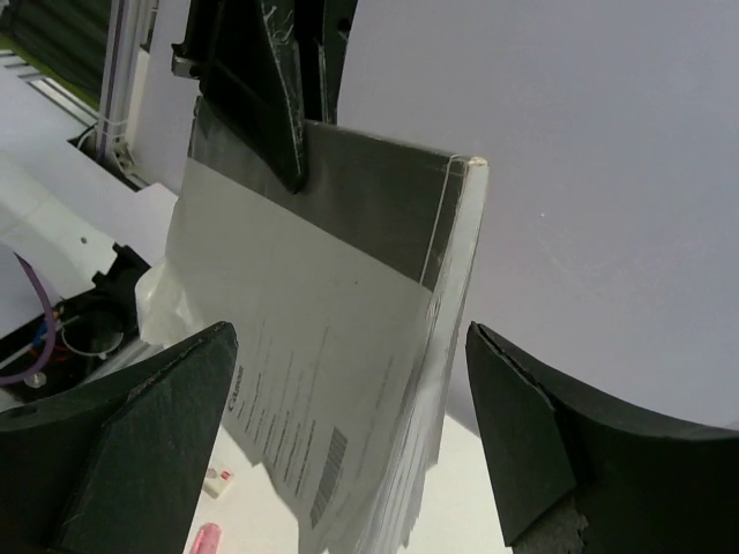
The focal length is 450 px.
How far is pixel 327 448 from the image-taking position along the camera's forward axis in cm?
21.5

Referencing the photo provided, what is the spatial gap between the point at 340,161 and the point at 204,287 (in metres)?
0.155

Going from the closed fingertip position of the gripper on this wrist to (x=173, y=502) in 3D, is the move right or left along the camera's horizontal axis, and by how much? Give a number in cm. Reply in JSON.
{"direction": "left", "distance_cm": 3.9}

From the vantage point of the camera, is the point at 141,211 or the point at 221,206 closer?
the point at 221,206

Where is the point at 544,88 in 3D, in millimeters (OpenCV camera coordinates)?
(205, -230, 527)

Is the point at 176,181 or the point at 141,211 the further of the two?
the point at 176,181

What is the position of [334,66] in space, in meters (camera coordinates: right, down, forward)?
(-0.018, -0.108, 0.223)

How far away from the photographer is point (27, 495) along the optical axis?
0.059 m

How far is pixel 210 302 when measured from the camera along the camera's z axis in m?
0.296

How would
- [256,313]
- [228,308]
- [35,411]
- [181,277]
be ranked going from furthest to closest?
[181,277] → [228,308] → [256,313] → [35,411]

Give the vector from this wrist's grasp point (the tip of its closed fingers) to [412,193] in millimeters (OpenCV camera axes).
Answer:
(22, -50, 16)

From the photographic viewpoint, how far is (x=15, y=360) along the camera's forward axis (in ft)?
1.670

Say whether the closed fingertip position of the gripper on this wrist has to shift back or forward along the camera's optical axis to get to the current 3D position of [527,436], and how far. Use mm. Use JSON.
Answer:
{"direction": "back", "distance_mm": 55}

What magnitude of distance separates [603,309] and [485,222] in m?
0.210

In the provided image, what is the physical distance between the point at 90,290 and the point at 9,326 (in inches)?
6.53

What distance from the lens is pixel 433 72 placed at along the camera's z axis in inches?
22.04

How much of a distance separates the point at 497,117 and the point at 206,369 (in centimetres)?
53.6

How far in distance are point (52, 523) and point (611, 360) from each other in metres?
0.739

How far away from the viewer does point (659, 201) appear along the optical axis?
0.545m

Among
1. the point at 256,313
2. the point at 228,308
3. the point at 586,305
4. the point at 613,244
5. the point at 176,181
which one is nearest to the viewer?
the point at 256,313

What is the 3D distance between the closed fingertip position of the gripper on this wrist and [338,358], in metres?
0.061

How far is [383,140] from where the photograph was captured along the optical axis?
174mm

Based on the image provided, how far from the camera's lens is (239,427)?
0.895 ft

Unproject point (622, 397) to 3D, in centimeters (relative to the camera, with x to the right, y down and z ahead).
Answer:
(39.6, 17.8, 70.1)

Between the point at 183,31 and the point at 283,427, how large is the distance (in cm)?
64.1

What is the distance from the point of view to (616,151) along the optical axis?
53.5cm
